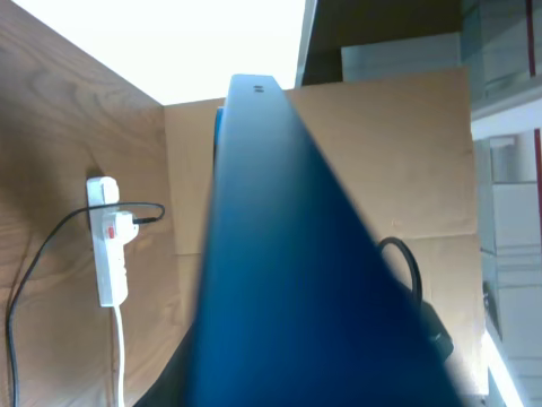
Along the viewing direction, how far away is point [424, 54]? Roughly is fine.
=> Point [424, 54] sits about 312 cm away.
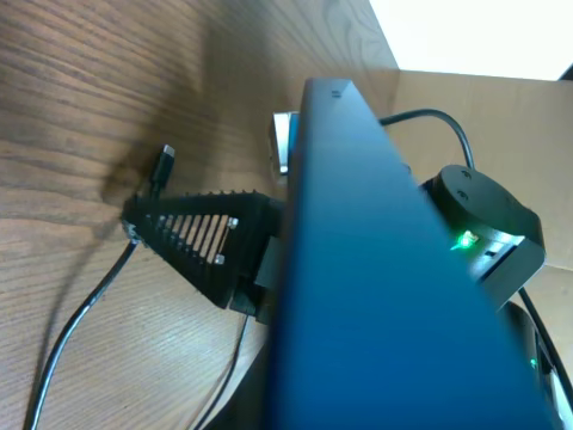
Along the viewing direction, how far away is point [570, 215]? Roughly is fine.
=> Point [570, 215] sits about 80 cm away.
